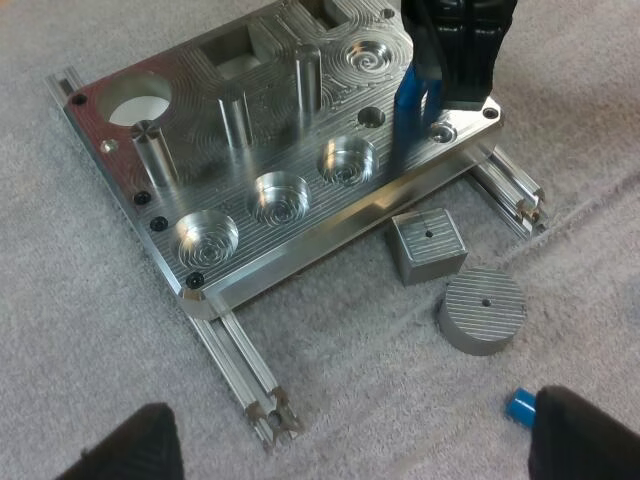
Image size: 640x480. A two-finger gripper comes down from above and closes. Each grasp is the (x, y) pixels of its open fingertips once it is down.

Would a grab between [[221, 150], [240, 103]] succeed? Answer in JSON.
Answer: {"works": true}

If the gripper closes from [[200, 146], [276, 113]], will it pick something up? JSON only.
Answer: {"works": true}

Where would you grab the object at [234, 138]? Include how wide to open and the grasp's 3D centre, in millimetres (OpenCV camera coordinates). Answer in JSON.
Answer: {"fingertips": [[210, 100], [268, 156]], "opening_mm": 60, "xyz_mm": [-60, -78, 387]}

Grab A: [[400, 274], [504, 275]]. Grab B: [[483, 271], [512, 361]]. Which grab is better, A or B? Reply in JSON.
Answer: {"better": "B", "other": "slips"}

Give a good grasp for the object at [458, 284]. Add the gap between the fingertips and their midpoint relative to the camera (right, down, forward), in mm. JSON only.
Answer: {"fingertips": [[427, 290], [529, 346]], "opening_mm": 72, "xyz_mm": [93, 43, 393]}

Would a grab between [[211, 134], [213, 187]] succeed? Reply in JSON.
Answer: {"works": false, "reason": "misses"}

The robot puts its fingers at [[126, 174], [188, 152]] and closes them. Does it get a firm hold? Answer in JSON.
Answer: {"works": true}

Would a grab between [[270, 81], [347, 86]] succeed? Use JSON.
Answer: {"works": true}

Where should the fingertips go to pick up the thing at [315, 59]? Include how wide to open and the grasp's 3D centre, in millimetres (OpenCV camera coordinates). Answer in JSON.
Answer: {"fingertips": [[279, 89], [337, 87]], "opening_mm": 38, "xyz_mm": [-16, -107, 402]}

